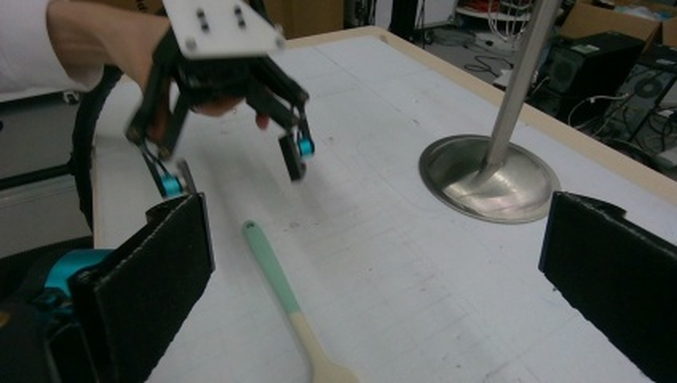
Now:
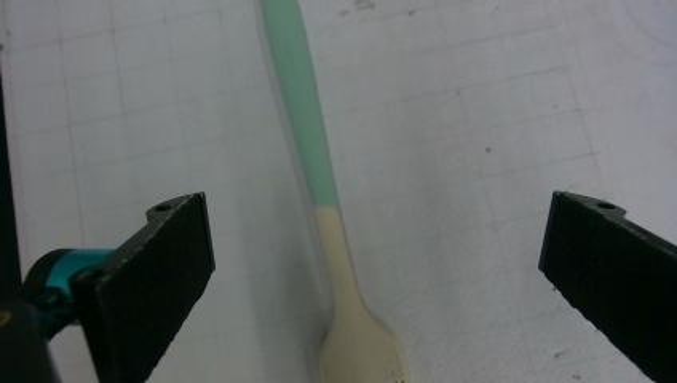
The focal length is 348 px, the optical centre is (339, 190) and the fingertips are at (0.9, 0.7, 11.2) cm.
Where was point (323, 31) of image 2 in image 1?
[276, 239]
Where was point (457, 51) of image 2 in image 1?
[342, 233]
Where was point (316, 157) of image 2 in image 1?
[284, 291]
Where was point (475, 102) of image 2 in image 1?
[357, 251]
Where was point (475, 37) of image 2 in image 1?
[348, 226]
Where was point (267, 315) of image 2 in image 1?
out of view
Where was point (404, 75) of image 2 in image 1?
[320, 248]
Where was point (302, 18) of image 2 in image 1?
[265, 236]
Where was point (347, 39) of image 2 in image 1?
[289, 240]
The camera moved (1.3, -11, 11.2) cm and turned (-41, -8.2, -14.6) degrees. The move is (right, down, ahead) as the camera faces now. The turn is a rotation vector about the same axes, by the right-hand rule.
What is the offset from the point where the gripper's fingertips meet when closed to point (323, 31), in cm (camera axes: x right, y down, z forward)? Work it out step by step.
Same point in image 1: (276, 239)
Lens distortion: small
Without the rotation = (276, 239) rotated by (41, 8.2, 14.6) degrees = (346, -47)
Shift in y = -47 - 31 = -78 px
Pixels from centre = -47 - 190 = -237 px
Depth = (focal length · move down - pixels from centre · move ahead) / shift = (348 · (-11) - (-237) · 11.2) / (-78) = (-3828 - (-2654.4)) / (-78) = -1173.6 / (-78) = 15.0 cm
Right of the camera = (x - centre x) · depth / focal length = (323 - 339) · 15.0 / 348 = -0.7 cm
Down from the camera = (y - centre y) · depth / focal length = (31 - 190) · 15.0 / 348 = -6.9 cm
From the fingertips = (right, down, depth) - fingertips = (-0.7, -6.9, 15.0) - (0.9, 0.7, 11.2) = (-1.6, -7.6, 3.8) cm
Between the fingers? no
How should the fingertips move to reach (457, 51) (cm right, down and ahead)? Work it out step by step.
Same point in image 1: (342, 233)
Lens distortion: small
Without the rotation = (342, 233) rotated by (41, 8.2, 14.6) degrees = (424, -36)
Shift in y = -36 - 51 = -87 px
Pixels from centre = -36 - 190 = -226 px
Depth = (focal length · move down - pixels from centre · move ahead) / shift = (348 · (-11) - (-226) · 11.2) / (-87) = (-3828 - (-2531.2)) / (-87) = -1296.8 / (-87) = 14.9 cm
Right of the camera = (x - centre x) · depth / focal length = (457 - 339) · 14.9 / 348 = 5.1 cm
Down from the camera = (y - centre y) · depth / focal length = (51 - 190) · 14.9 / 348 = -6.0 cm
From the fingertips = (right, down, depth) - fingertips = (5.1, -6.0, 14.9) - (0.9, 0.7, 11.2) = (4.2, -6.7, 3.7) cm
Between the fingers? no
